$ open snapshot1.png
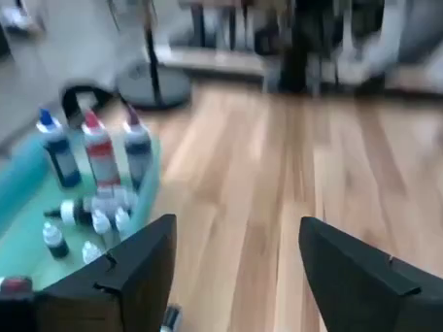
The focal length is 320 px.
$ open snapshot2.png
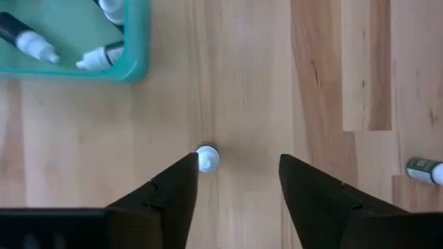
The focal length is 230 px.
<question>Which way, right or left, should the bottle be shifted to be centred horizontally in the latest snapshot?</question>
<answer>right</answer>
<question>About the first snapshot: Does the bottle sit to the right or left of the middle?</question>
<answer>left</answer>
